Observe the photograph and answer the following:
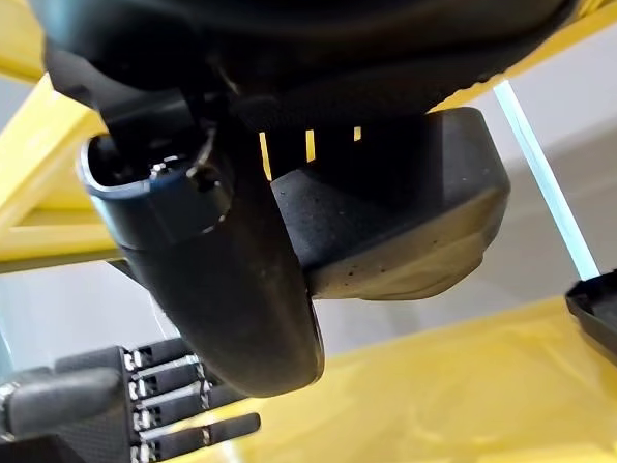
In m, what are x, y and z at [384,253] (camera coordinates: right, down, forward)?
(0.019, 0.006, 0.079)

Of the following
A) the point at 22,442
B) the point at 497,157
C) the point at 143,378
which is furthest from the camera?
the point at 143,378

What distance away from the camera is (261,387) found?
0.285 feet

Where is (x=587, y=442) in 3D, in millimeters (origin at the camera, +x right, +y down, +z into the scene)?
(134, 102, 146)

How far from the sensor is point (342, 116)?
63mm

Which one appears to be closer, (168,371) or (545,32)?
(545,32)

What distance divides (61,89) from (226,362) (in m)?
0.065

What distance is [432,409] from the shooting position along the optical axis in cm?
18.6

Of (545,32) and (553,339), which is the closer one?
(545,32)

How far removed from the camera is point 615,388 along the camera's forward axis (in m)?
0.147

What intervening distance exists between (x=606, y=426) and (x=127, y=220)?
217 millimetres

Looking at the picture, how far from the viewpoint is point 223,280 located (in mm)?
65

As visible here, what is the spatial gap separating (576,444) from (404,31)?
20.6cm

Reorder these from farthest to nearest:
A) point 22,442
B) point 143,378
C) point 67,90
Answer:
point 143,378 → point 22,442 → point 67,90

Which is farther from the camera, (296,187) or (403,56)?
(296,187)

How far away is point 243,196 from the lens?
0.061 meters

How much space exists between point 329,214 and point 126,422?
8.43 inches

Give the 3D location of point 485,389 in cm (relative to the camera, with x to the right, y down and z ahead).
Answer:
(10.2, 9.2, 17.9)

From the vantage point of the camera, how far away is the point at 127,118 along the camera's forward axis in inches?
2.06

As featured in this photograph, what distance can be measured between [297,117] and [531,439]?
0.211 meters

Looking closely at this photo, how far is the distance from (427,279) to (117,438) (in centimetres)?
22.6

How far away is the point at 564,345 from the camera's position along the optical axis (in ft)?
0.535

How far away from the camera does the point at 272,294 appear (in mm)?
71
